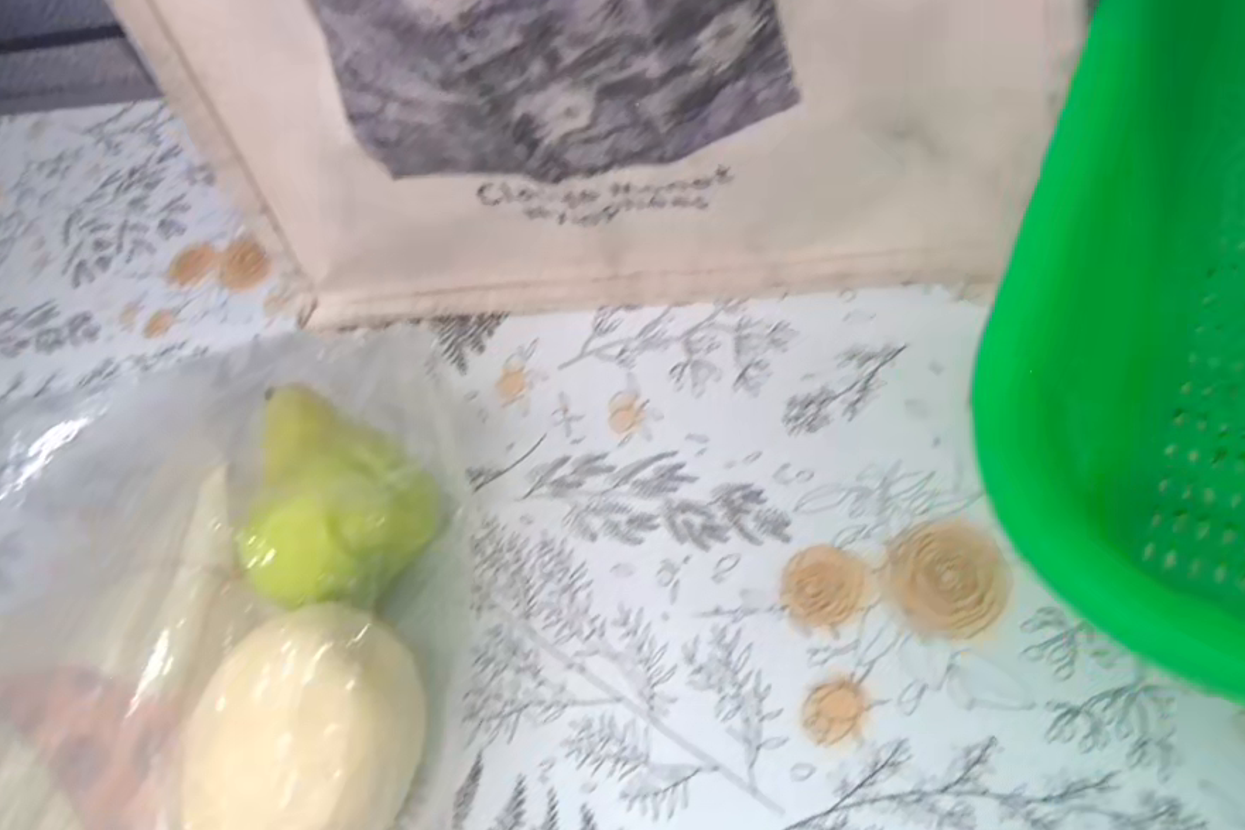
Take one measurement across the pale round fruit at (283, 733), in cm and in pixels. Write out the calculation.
True size ≈ 7.7 cm
Endpoints: (208, 683), (399, 809)
Size in the image = √((399 − 208)² + (809 − 683)²) = 229 px
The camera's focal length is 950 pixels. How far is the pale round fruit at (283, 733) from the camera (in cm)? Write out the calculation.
Depth = focal length × true size / size in the image = 950 × 7.7 / 229 = 31.9 cm
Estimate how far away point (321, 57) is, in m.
0.356
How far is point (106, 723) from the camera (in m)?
0.388
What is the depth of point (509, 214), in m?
0.405
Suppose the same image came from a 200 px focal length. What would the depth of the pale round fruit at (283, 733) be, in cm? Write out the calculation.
Depth = focal length × true size / size in the image = 200 × 7.7 / 229 = 6.7 cm
